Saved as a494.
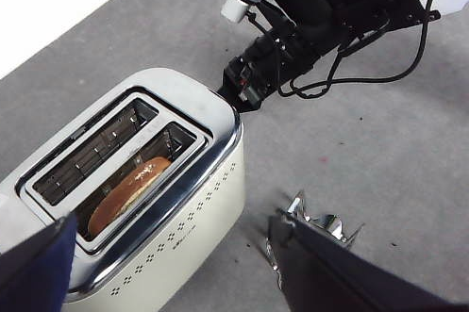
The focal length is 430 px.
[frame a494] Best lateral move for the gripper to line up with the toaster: left.
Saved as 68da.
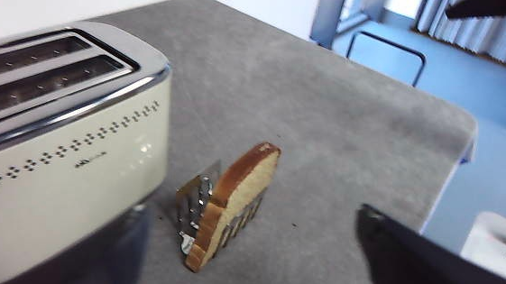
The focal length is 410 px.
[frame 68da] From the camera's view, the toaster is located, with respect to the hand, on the left.
